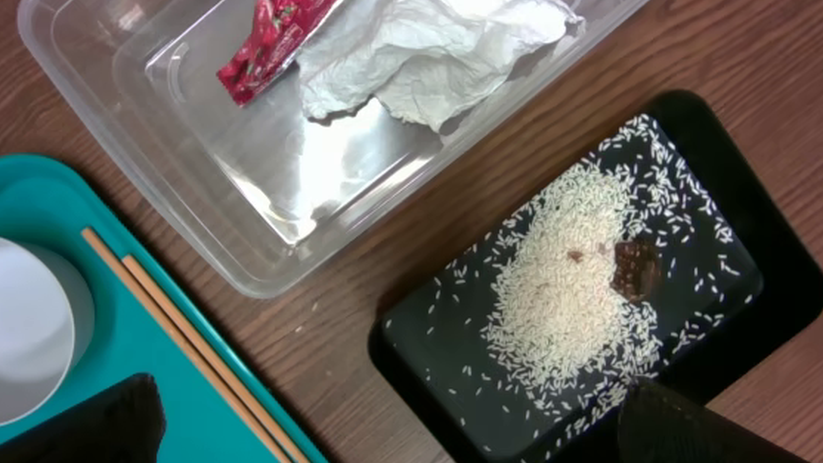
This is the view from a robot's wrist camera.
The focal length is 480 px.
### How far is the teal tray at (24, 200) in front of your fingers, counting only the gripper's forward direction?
Roughly 22.9 cm.

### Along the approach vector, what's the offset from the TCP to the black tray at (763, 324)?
Roughly 21.6 cm.

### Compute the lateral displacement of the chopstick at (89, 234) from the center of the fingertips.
Left 20.6 cm.

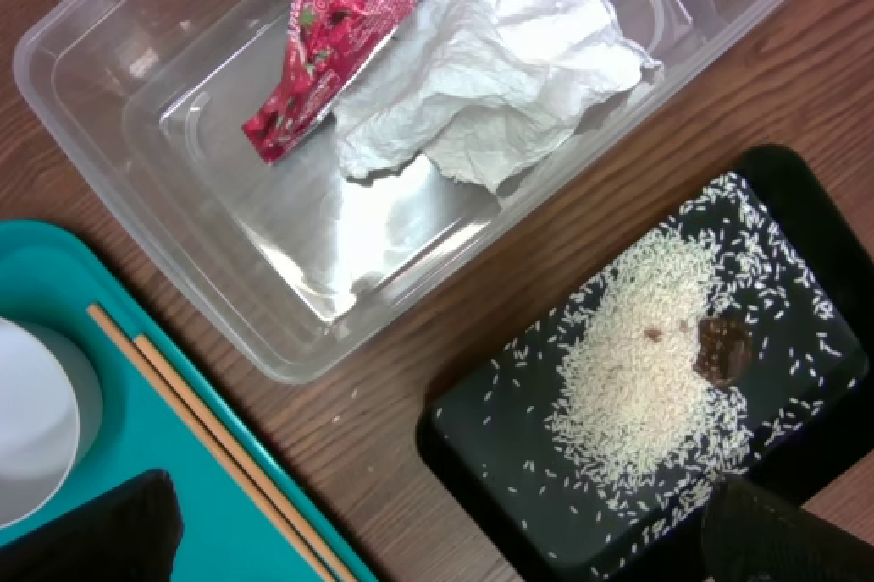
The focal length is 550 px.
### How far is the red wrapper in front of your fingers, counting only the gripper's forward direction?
Roughly 24.8 cm.

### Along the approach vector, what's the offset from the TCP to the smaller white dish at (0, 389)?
Roughly 20.0 cm.

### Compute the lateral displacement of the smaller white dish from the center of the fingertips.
Left 26.3 cm.

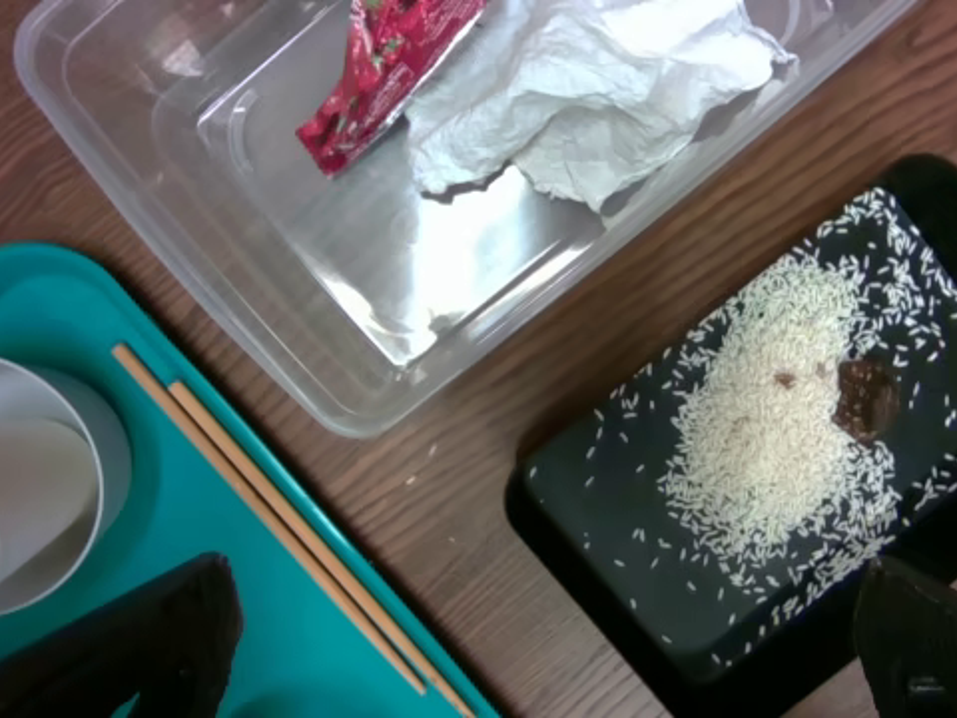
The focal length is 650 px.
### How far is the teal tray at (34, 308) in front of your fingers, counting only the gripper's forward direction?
Roughly 22.6 cm.

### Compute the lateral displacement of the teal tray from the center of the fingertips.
Left 25.6 cm.

